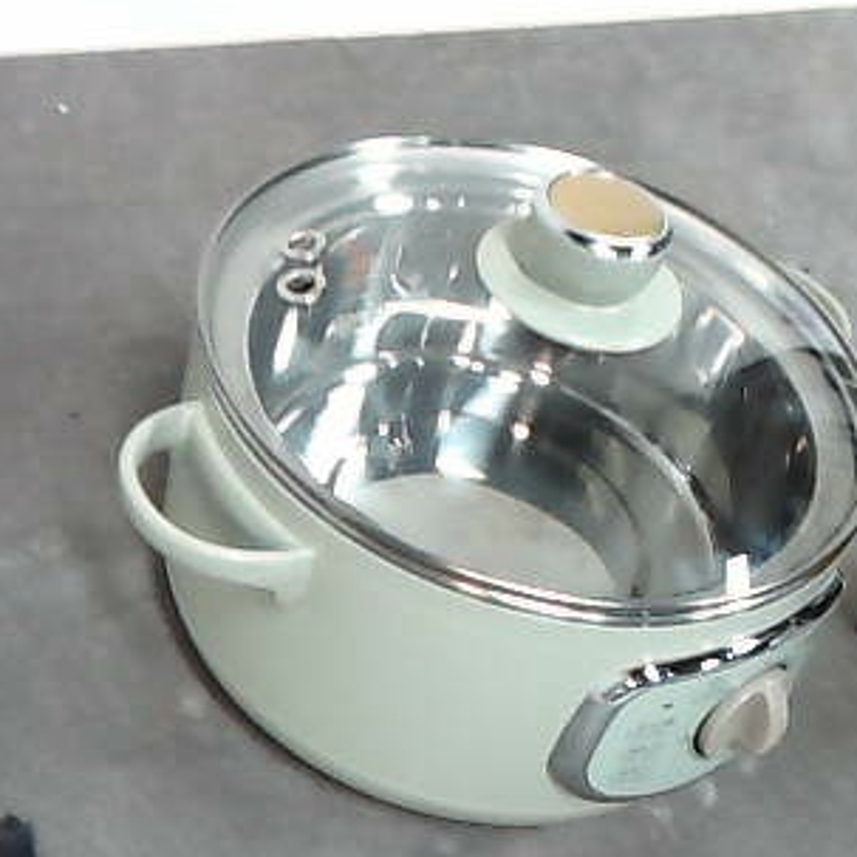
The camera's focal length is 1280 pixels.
Which way, right or left in the image, would the round knob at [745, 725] be shoved if the lid were pushed straight into it?
right
To have a horizontal scan of the image reach the round knob only after the lid, should it begin at the left or right edge?
left
If pixels are streamed from the bottom row upward, does the lid arrive after the round knob?
yes
